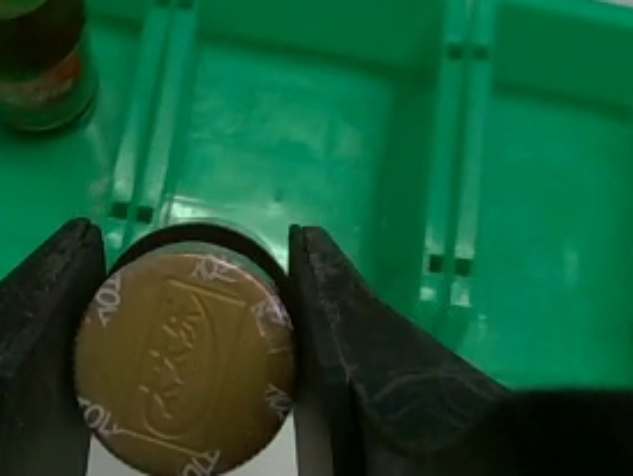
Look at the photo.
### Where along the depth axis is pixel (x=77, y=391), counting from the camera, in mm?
112 mm

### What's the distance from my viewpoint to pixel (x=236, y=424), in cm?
11.4 cm

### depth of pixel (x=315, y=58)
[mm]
443 mm

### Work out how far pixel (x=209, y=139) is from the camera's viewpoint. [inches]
16.8 in

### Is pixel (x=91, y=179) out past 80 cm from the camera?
Nope

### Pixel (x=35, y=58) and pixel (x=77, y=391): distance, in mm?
240 mm

